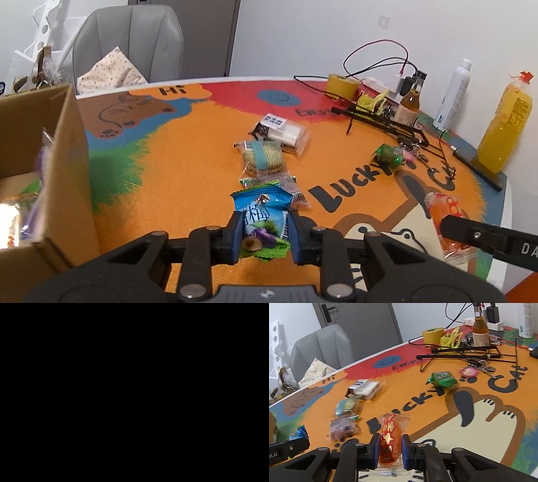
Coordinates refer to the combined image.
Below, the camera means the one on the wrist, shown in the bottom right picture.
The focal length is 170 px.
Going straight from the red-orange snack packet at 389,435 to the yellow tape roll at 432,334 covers four hundred eighty-eight millimetres.
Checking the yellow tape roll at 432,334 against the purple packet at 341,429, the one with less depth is the purple packet.
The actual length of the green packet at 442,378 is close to fifty-seven millimetres.
